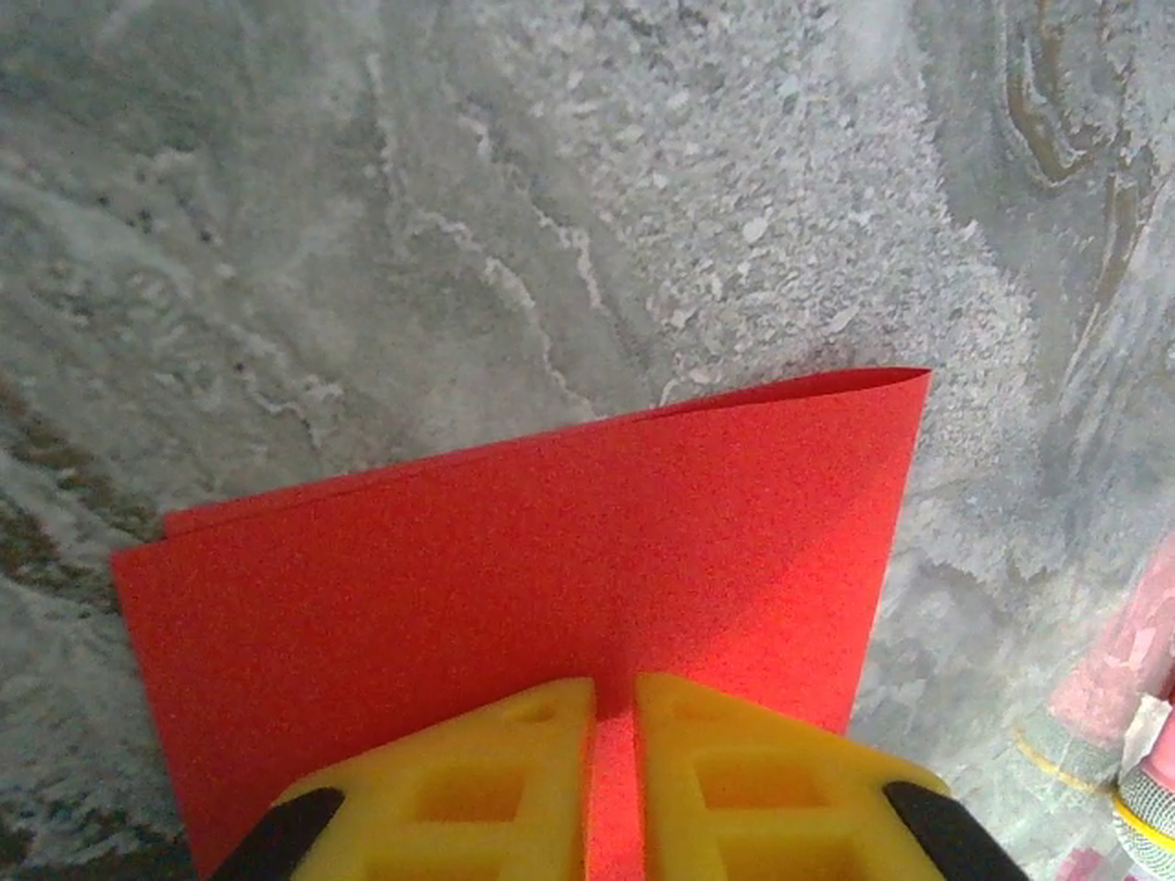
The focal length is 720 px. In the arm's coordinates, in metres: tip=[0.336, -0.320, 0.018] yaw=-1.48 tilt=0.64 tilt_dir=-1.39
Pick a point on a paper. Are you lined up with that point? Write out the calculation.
Paper: at (551, 533)
Going straight down, the gripper lands at: (597, 703)
Gap right in the image ≈ -0.007 m
Gap up in the image ≈ 0.029 m
Image right, in the arm's axes = (cos(yaw), sin(yaw)) = (cos(-1.48), sin(-1.48)) = (0.091, -0.996)
Image up, in the arm's axes = (-sin(yaw), cos(yaw)) = (0.996, 0.091)
Move = gap right × image right + gap up × image up = -0.007 × (0.091, -0.996) + 0.029 × (0.996, 0.091) = (0.028, 0.010) m
New position = tip + move = (0.336, -0.320) + (0.028, 0.010) = (0.364, -0.310) m
Distance to move = √(0.028² + 0.010²) = 0.030 m
Lined up (within 0.02 m)? 0.030 ≥ 0.02, so no
